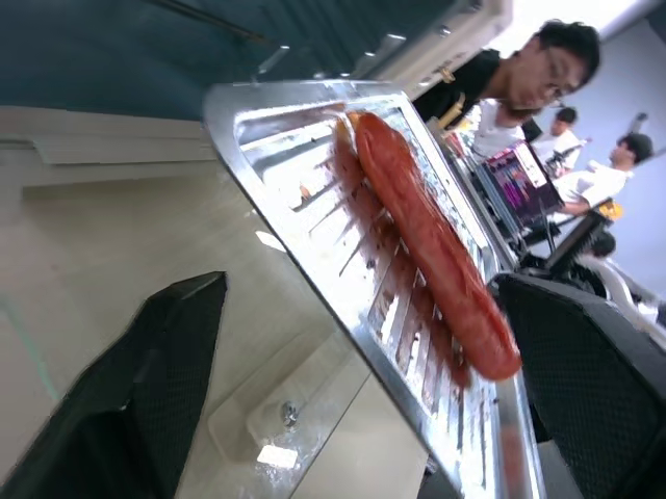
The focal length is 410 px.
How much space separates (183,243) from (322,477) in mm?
129

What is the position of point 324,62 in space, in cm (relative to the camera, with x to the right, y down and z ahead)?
(-0.8, -16.0, 34.8)

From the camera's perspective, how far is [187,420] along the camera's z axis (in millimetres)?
77

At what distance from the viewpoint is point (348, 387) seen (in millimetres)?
235

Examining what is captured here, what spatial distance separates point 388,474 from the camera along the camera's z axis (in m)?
0.230

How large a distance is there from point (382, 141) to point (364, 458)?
166mm

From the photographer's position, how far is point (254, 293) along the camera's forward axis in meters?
0.213

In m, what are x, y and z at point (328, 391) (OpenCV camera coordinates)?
(-0.003, 0.076, 0.221)

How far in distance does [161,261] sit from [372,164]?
0.101 metres

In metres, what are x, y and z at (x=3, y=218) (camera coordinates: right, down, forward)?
(-0.112, -0.011, 0.137)

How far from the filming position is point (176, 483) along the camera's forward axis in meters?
0.071

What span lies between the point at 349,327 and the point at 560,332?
0.152 ft

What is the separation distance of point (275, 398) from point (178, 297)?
128 mm

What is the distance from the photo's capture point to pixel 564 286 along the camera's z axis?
0.089 m

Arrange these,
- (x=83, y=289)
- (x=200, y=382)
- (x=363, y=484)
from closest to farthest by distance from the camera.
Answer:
(x=200, y=382) → (x=83, y=289) → (x=363, y=484)

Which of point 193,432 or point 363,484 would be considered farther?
point 363,484

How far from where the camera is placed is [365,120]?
0.177 meters

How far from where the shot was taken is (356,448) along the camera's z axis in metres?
0.219

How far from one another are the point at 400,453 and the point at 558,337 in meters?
0.196

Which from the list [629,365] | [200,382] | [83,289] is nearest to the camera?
[629,365]

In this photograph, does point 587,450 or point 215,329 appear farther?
point 215,329

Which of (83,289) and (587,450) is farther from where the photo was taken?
(83,289)

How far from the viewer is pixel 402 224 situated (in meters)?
0.170
